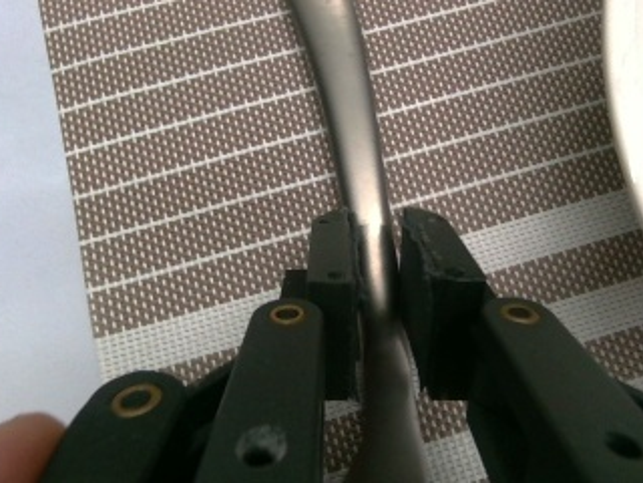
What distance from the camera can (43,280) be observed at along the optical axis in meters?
0.116

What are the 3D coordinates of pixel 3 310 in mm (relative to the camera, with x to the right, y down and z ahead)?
(-83, 18, 115)

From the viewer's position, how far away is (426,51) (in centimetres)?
12.3

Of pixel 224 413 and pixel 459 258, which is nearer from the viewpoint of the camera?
pixel 224 413

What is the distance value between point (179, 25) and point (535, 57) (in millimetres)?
103

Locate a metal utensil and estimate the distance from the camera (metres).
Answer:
(348,99), 0.115 metres

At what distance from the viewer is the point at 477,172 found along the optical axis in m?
0.115

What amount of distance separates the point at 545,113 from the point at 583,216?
1.18 inches

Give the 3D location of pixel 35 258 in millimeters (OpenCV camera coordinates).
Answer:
(-76, 5, 117)

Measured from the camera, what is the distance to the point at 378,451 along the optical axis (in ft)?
0.293

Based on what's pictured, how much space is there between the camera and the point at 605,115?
11.7 cm

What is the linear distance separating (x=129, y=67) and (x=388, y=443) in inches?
4.74

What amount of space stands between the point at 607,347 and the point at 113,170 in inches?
5.38

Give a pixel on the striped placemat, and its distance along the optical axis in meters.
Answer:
(205, 151), 0.120 meters

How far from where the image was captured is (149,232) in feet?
0.382

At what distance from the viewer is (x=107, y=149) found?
0.398ft

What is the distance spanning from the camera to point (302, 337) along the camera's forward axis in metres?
0.067

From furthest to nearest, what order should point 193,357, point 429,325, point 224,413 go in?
point 193,357 → point 429,325 → point 224,413
